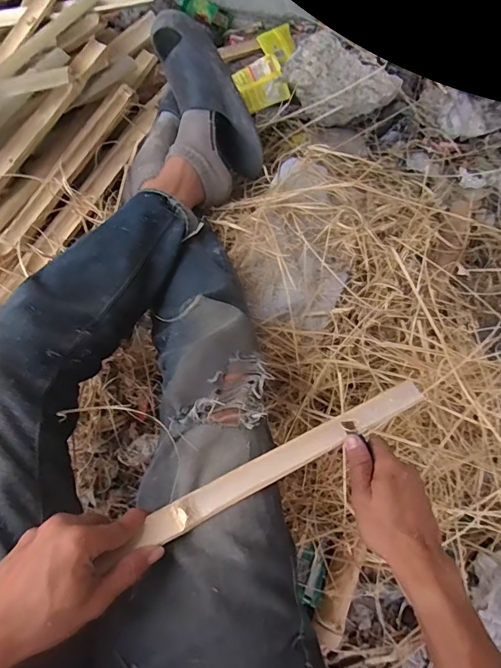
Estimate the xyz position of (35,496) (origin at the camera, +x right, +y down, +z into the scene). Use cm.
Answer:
(-20.5, 15.4, 40.9)

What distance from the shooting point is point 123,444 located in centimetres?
67.7

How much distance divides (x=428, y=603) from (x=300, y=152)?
710mm

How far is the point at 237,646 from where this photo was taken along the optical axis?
0.358 meters

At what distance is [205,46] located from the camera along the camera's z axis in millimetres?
680

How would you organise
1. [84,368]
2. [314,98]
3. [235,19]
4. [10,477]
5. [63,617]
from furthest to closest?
[235,19]
[314,98]
[84,368]
[10,477]
[63,617]

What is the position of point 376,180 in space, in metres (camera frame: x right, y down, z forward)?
(0.241, -0.295, 0.826)

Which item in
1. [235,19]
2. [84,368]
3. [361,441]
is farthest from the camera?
[235,19]

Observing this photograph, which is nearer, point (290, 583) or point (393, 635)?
point (290, 583)

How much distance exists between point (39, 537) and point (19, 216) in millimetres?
567

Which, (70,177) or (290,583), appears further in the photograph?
(70,177)

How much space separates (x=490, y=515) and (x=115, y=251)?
0.655 meters

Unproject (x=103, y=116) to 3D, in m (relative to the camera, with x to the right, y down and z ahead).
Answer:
(-0.269, -0.398, 0.790)

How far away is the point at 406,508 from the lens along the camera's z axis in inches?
16.15

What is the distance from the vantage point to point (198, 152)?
0.703m

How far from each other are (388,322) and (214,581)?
47.6cm

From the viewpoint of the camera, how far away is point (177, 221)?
0.640m

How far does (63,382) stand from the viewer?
1.541 ft

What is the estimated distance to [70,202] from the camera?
76.3 cm

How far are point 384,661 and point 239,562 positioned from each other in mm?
376

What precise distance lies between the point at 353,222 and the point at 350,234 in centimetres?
2.7

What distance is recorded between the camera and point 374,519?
0.409 meters

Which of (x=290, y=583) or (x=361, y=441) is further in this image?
(x=361, y=441)
